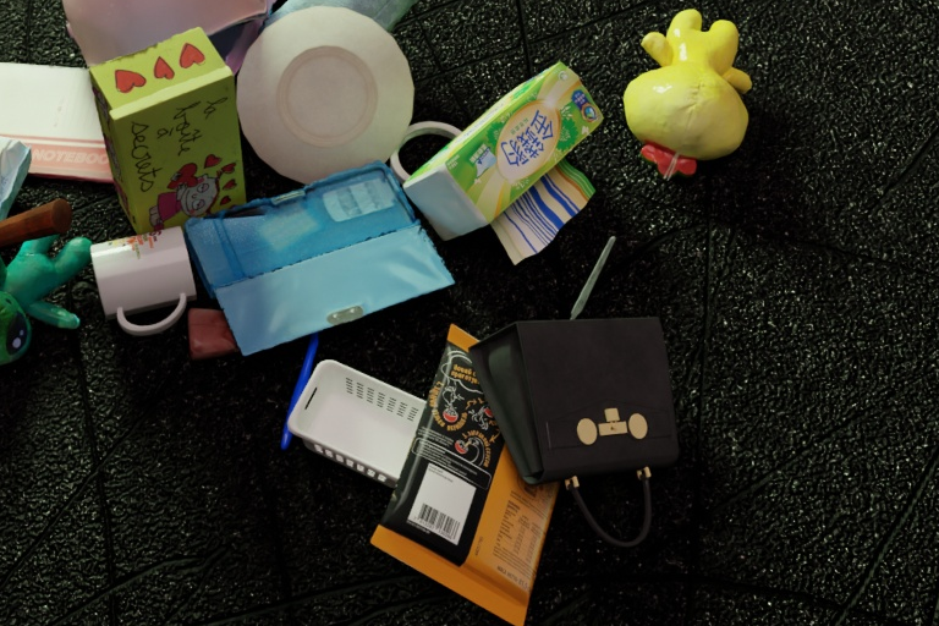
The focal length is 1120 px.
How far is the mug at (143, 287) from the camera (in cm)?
109.6
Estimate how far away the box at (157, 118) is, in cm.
109.5
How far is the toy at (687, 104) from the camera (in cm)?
122.2
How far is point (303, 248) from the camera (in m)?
1.11
